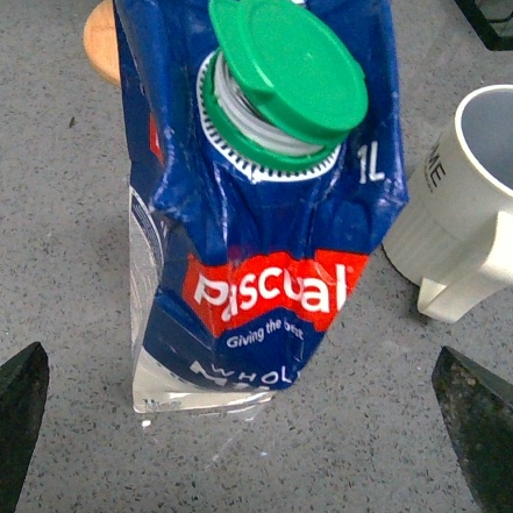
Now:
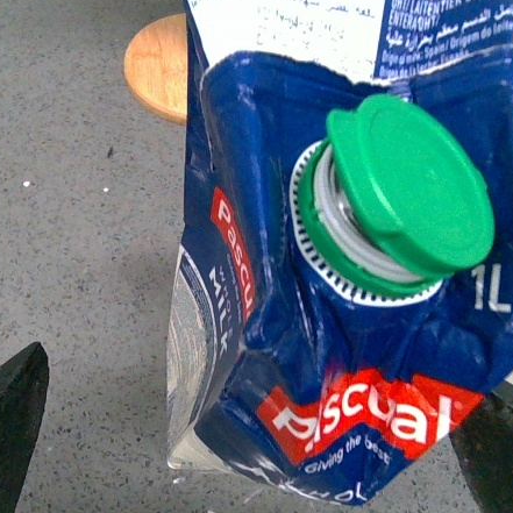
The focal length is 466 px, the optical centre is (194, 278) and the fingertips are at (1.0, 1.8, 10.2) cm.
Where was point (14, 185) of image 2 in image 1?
out of view
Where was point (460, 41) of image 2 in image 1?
out of view
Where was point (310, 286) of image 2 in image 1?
[214, 163]
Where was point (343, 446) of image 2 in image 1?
[263, 326]
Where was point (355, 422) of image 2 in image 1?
[274, 306]
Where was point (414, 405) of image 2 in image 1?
[317, 277]
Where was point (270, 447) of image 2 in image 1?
[196, 327]
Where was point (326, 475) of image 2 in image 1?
[248, 352]
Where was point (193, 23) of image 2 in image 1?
out of view
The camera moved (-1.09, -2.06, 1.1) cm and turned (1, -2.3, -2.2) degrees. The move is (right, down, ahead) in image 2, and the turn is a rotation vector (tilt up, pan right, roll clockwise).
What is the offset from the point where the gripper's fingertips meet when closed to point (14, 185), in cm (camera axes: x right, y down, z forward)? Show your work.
In image 1: out of view, so can't triangulate
Depth by eye ≈ 31.0 cm
Right of the camera = (x − centre x) × depth / focal length = (14 − 194) × 31.0 / 466 = -12.0 cm
Down from the camera = (y − centre y) × depth / focal length = (185 − 278) × 31.0 / 466 = -6.2 cm
Offset = (right, down, depth) − fingertips = (-12.0, -6.2, 31.0) − (1.0, 1.8, 10.2) = (-13.0, -8.0, 20.8) cm
Would closing now pinch that exact spot? no
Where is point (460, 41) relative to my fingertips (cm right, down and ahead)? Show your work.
In image 1: out of view, so can't triangulate
Depth by eye ≈ 8.3 cm
Right of the camera = (x − centre x) × depth / focal length = (460 − 194) × 8.3 / 466 = 4.7 cm
Down from the camera = (y − centre y) × depth / focal length = (41 − 278) × 8.3 / 466 = -4.2 cm
Offset = (right, down, depth) − fingertips = (4.7, -4.2, 8.3) − (1.0, 1.8, 10.2) = (3.7, -6.0, -1.9) cm
Would closing now pinch that exact spot? no
